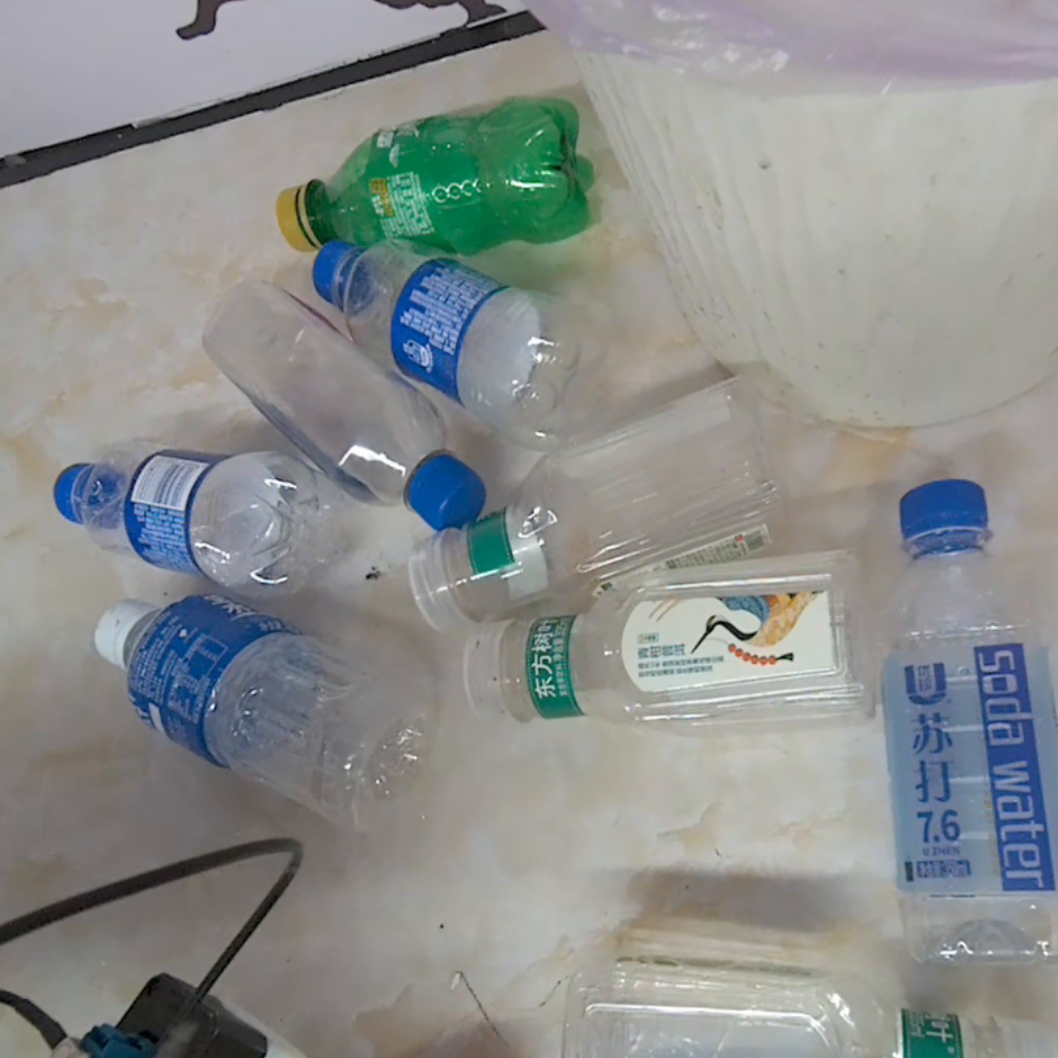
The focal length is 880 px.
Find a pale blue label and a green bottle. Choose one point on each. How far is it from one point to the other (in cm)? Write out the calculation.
Pale blue label: at (199, 635), depth ≈ 37.3 cm
Green bottle: at (461, 183), depth ≈ 41.6 cm
Offset in the image plane ≈ 22.2 cm
Depth offset = 41.6 - 37.3 = 4.3 cm
Straight-line distance = √(offset in the image plane² + depth offset²) = √(22.2² + 4.3²) = 22.6 cm
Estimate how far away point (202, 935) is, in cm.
40.4
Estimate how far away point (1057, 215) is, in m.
0.254
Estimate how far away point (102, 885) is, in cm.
42.3
